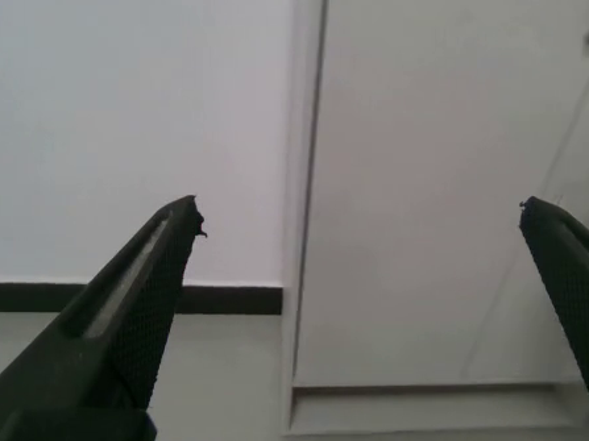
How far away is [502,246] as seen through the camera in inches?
19.94

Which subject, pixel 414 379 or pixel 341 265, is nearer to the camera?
pixel 341 265

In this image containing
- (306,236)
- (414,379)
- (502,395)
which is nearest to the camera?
(306,236)

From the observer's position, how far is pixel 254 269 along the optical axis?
875 millimetres

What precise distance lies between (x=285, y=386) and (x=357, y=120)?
1.388ft

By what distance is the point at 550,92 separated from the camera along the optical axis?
1.315ft

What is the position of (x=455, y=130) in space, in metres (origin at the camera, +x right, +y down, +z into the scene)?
(0.159, -0.089, 0.418)

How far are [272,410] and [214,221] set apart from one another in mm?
354

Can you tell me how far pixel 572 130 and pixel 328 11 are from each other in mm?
281

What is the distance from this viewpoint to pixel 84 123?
0.700 metres

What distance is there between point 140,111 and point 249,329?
1.521 feet

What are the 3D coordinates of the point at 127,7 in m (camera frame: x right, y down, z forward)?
(-0.233, -0.297, 0.617)

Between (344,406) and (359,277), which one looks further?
(344,406)

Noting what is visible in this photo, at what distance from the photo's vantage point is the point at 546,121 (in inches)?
16.42

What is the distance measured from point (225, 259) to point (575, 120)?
637mm

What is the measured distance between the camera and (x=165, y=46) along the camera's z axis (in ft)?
2.116

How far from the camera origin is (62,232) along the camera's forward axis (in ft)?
2.647

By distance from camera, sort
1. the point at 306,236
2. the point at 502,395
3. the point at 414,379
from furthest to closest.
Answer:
1. the point at 502,395
2. the point at 414,379
3. the point at 306,236

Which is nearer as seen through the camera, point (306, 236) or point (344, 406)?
point (306, 236)

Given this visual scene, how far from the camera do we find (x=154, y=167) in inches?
29.30

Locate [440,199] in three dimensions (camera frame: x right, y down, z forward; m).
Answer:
(0.160, -0.023, 0.463)

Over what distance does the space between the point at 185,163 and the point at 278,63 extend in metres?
0.230

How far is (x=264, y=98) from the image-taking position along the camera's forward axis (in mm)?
685
